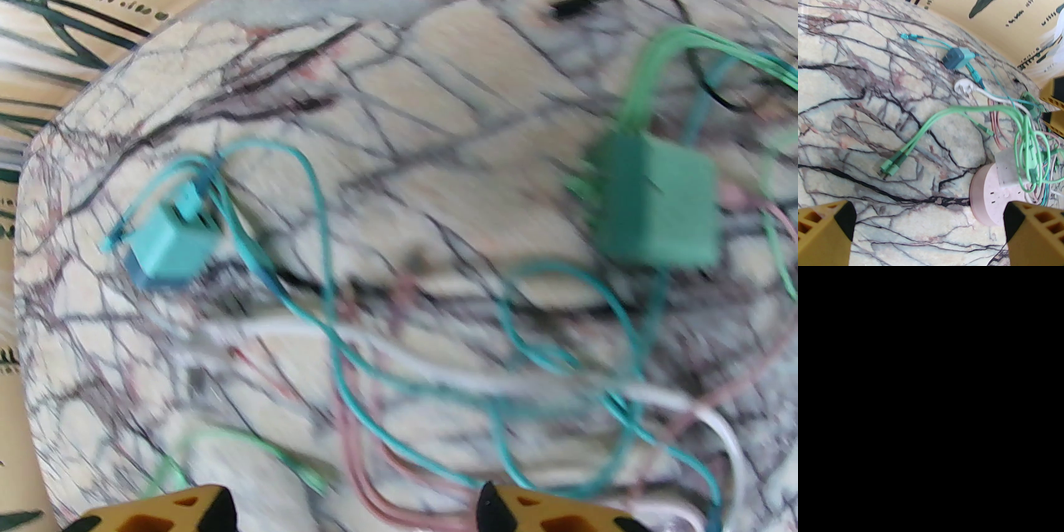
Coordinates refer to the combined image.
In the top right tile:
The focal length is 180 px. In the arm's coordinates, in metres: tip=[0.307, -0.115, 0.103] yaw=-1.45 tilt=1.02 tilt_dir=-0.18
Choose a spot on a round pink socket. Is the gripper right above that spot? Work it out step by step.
Round pink socket: at (987, 197)
Going straight down, the gripper lands at: (883, 208)
Error right in the picture ≈ 0.123 m
Error up in the picture ≈ 0.010 m
Picture right, in the arm's axes = (cos(yaw), sin(yaw)) = (cos(-1.45), sin(-1.45)) = (0.121, -0.993)
Picture up, in the arm's axes = (-sin(yaw), cos(yaw)) = (0.993, 0.121)
Move = error right × picture right + error up × picture up = 0.123 × (0.121, -0.993) + 0.010 × (0.993, 0.121) = (0.025, -0.121) m
Target = tip + move = (0.307, -0.115) + (0.025, -0.121) = (0.332, -0.236) m
Distance to move = √(0.025² + (-0.121)²) = 0.124 m
Lined up (within 0.02 m)? 0.124 ≥ 0.02, so no
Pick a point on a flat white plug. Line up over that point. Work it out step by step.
Flat white plug: at (963, 86)
Going straight down, the gripper lands at: (883, 208)
Error right in the picture ≈ 0.108 m
Error up in the picture ≈ 0.185 m
Picture right, in the arm's axes = (cos(yaw), sin(yaw)) = (cos(-1.45), sin(-1.45)) = (0.121, -0.993)
Picture up, in the arm's axes = (-sin(yaw), cos(yaw)) = (0.993, 0.121)
Move = error right × picture right + error up × picture up = 0.108 × (0.121, -0.993) + 0.185 × (0.993, 0.121) = (0.197, -0.085) m
Target = tip + move = (0.307, -0.115) + (0.197, -0.085) = (0.504, -0.200) m
Distance to move = √(0.197² + (-0.085)²) = 0.215 m
Lined up to begin with (within 0.02 m)? 0.215 ≥ 0.02, so no
